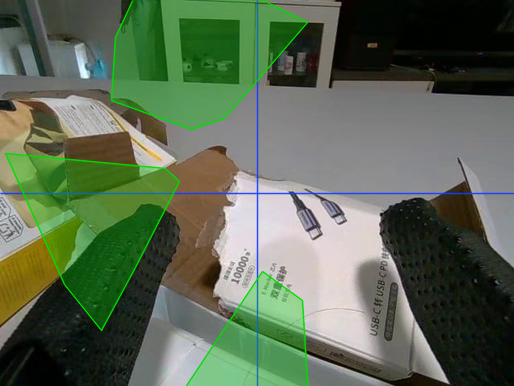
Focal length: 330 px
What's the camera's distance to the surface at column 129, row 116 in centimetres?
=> 27.4 cm from the camera.
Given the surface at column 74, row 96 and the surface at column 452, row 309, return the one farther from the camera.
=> The surface at column 74, row 96 is farther.
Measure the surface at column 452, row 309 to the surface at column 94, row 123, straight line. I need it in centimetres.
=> Straight line: 22.0 cm.
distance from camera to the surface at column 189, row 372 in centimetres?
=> Roughly 12.7 cm from the viewpoint.
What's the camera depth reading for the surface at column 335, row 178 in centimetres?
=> 28.5 cm.
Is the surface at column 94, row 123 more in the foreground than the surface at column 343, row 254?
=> No
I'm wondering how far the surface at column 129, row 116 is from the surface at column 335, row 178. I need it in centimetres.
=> It comes to 18.5 cm.
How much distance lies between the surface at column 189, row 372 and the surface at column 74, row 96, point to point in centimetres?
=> About 23.3 cm, straight-line.
